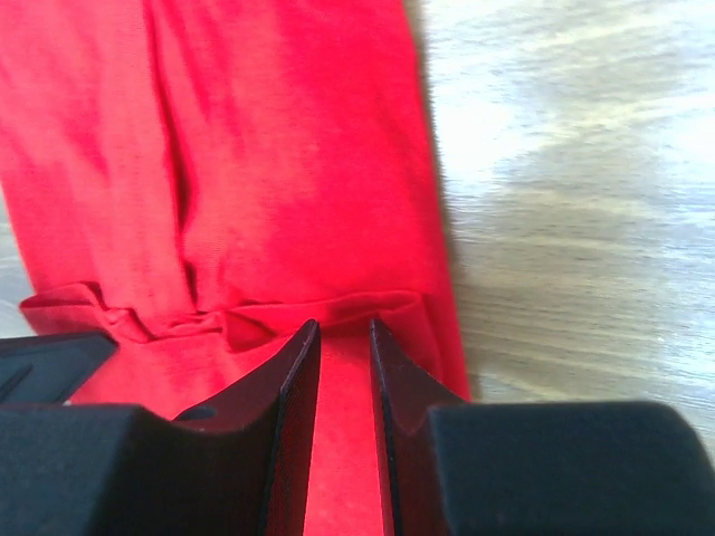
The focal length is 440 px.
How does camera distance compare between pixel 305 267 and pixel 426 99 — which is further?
pixel 305 267

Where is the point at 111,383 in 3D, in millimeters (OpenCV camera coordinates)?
(-142, 65, 248)

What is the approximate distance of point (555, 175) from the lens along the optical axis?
12.0 cm

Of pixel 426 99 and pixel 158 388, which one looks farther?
pixel 158 388

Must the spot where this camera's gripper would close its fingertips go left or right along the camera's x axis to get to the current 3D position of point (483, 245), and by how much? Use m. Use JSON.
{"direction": "right", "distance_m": 0.044}

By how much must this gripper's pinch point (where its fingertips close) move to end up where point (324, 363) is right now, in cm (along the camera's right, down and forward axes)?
(-0.7, 1.5, 1.4)

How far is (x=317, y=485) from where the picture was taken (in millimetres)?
179

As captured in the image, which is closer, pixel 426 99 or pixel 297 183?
pixel 426 99

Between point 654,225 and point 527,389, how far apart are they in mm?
62

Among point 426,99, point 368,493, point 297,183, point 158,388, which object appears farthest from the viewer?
point 158,388

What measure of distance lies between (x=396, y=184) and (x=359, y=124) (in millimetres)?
22

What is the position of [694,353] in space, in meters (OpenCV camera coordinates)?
(0.090, 0.022, 0.117)

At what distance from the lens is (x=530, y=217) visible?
0.126m

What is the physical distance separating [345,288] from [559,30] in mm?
98

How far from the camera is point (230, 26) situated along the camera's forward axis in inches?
5.69

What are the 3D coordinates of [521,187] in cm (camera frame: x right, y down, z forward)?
(4.6, -2.4, 12.5)

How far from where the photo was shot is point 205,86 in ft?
0.520

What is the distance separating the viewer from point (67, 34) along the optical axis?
184mm

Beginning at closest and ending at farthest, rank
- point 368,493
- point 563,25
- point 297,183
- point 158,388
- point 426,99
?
point 563,25 → point 426,99 → point 297,183 → point 368,493 → point 158,388

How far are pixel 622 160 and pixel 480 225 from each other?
40 millimetres

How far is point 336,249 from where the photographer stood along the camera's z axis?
152mm

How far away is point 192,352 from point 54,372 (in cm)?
7.2

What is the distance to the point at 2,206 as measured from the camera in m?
0.257

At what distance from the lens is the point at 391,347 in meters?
0.116

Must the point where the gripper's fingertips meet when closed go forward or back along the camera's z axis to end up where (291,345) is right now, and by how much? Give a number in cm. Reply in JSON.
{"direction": "back", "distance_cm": 2.9}

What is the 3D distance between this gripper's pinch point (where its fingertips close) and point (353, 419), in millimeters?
40

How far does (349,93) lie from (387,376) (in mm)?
88
